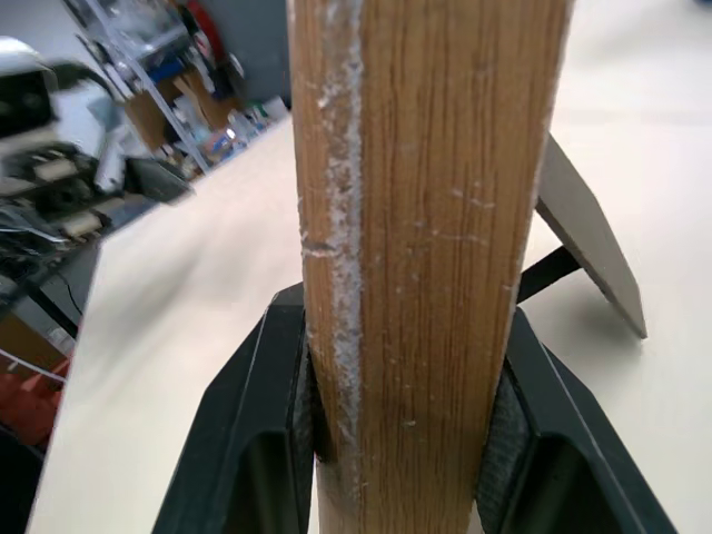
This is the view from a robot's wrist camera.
Say whether the grey hinged stand at (583, 238) sits closer to the lens than the point at (539, 381) does. Answer yes or no. -> no
Okay, how far behind the point at (522, 325) does the point at (49, 463) sit? -> about 196 millimetres
Calculate the distance from the grey hinged stand at (583, 238) to the point at (316, 319). -> about 79 millimetres
Give me the range from the camera to the point at (334, 323). -> about 59 millimetres
Find the distance between the point at (461, 442) and the camera. -> about 66 millimetres
